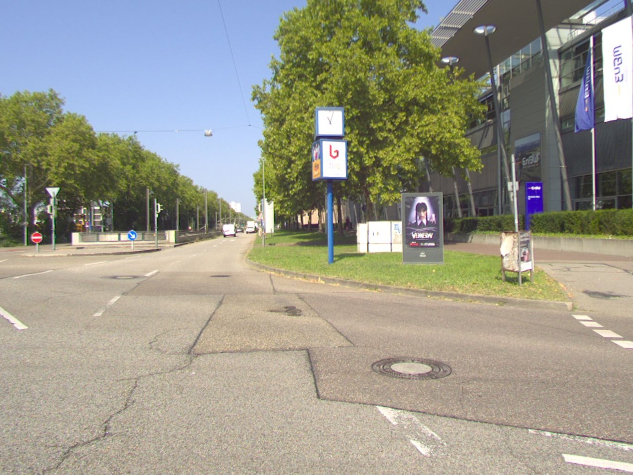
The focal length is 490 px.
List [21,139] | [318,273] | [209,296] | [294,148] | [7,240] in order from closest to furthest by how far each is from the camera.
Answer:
1. [209,296]
2. [318,273]
3. [294,148]
4. [7,240]
5. [21,139]

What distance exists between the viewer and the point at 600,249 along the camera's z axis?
20009mm

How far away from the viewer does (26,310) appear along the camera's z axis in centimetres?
874

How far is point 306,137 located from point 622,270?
54.9ft

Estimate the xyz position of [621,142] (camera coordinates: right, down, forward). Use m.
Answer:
(23.13, -7.00, 36.26)

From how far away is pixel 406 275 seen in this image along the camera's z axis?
13489 millimetres

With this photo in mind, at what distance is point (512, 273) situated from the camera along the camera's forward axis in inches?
521

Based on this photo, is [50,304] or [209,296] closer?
[50,304]

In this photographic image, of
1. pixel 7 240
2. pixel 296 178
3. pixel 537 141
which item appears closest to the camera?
pixel 296 178

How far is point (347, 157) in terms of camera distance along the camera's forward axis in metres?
17.1

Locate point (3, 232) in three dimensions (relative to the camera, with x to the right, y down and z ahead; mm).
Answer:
(-33668, -587, 54559)

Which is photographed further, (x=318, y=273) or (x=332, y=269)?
(x=332, y=269)

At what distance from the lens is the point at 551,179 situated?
43823 millimetres

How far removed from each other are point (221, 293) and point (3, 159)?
54.4m

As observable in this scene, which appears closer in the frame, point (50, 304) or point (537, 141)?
point (50, 304)

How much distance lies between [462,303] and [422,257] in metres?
6.68

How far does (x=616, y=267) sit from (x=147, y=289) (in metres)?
13.6

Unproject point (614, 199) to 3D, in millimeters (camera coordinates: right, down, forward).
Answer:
(23189, -2852, 37425)

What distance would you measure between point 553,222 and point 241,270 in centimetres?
1638

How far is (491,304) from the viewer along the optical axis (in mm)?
9852

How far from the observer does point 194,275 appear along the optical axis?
15589 mm

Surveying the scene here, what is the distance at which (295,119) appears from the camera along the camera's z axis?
27.8 meters

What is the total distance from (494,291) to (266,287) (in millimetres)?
5568
